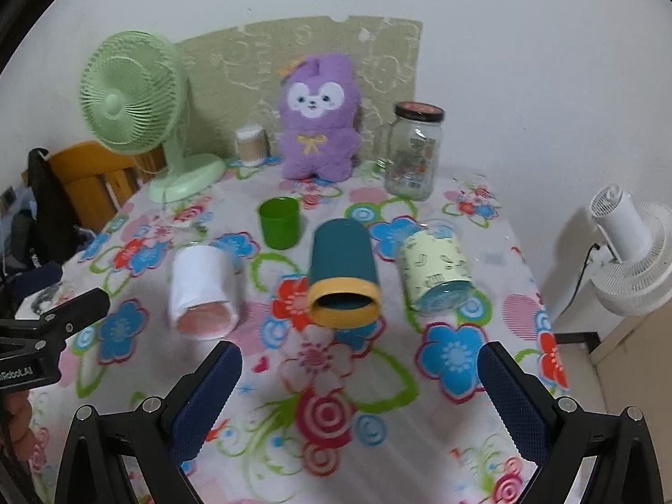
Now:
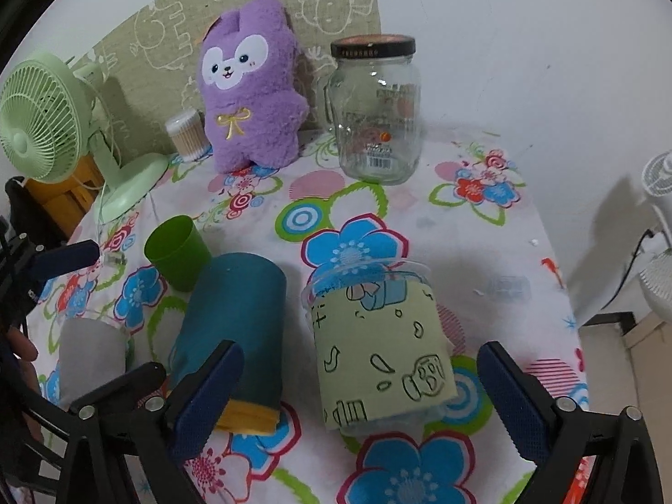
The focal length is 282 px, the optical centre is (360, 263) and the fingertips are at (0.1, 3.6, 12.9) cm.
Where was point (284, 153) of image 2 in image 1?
[342, 172]
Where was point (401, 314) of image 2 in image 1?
[451, 242]
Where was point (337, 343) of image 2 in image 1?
[424, 252]
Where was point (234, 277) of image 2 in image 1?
[351, 229]
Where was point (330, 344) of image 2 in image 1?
[419, 253]
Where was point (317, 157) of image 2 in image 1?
[363, 178]
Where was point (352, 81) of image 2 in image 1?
[404, 132]
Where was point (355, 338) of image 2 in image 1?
[433, 249]
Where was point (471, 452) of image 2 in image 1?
[485, 335]
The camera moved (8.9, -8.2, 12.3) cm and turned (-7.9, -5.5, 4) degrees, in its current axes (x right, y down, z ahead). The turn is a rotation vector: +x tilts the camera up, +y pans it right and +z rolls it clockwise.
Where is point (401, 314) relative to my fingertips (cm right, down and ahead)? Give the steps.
Match in image 1: (451, 242)
Lens distortion: small
Corrected for the turn = (451, 242) rotated by (7.9, 5.5, -4) degrees = (481, 193)
Disparity in y = 193 - 314 = -121 px
Pixels from centre = 193 - 263 = -70 px
Depth = (focal length * move down - pixels from centre * move ahead) / disparity = (282 * (-8.2) - (-70) * 12.3) / (-121) = (-2312.4 - (-861)) / (-121) = -1451.4 / (-121) = 12.0 cm
Right of the camera = (x - centre x) * depth / focal length = (401 - 360) * 12.0 / 282 = 1.7 cm
Down from the camera = (y - centre y) * depth / focal length = (314 - 263) * 12.0 / 282 = 2.2 cm
Offset = (right, down, depth) - fingertips = (1.7, 2.2, 12.0) - (0.1, 3.6, 12.9) = (1.6, -1.4, -0.9) cm
Would the fingertips close on that exact spot? maybe
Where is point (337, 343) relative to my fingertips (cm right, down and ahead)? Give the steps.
Match in image 1: (424, 252)
Lens distortion: small
Corrected for the turn = (424, 252) rotated by (7.9, 5.5, -4) degrees = (452, 206)
Disparity in y = 206 - 343 = -137 px
Pixels from centre = 206 - 263 = -57 px
Depth = (focal length * move down - pixels from centre * move ahead) / disparity = (282 * (-8.2) - (-57) * 12.3) / (-137) = (-2312.4 - (-701.1)) / (-137) = -1611.3 / (-137) = 11.8 cm
Right of the camera ~ -1.0 cm
Down from the camera ~ 3.5 cm
Offset = (right, down, depth) - fingertips = (-1.0, 3.5, 11.8) - (0.1, 3.6, 12.9) = (-1.1, -0.1, -1.1) cm
Would the fingertips close on that exact spot? yes
